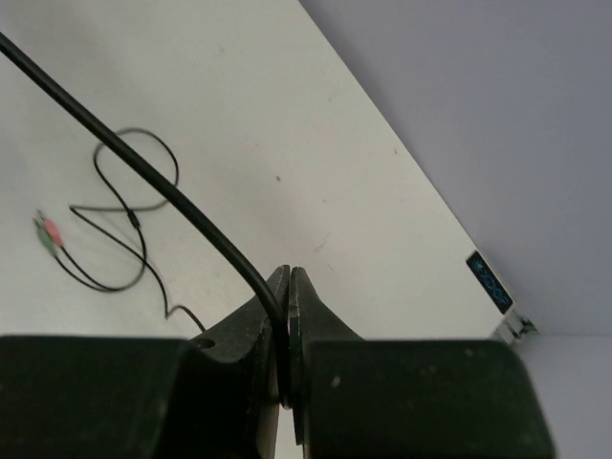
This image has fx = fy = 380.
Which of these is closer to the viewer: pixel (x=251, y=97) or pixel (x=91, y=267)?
pixel (x=91, y=267)
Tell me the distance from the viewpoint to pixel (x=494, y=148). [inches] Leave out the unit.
19.7
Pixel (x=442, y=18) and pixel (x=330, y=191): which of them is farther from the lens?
pixel (x=330, y=191)
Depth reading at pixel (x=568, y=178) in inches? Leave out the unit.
17.6
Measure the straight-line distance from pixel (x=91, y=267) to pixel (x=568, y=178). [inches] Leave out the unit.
22.7
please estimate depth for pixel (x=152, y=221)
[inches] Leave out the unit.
18.3
